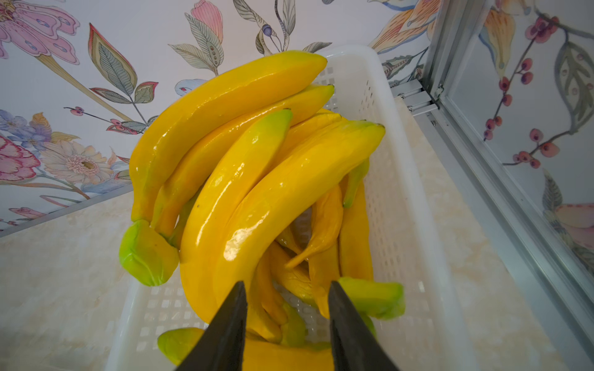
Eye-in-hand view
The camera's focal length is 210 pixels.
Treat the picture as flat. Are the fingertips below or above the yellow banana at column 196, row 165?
below
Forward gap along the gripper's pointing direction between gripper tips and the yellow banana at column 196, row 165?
10.6 centimeters
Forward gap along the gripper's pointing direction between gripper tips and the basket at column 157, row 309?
6.3 centimeters
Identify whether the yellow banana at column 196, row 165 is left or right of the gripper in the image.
left
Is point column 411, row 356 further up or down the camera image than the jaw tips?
down
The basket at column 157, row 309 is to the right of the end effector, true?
no
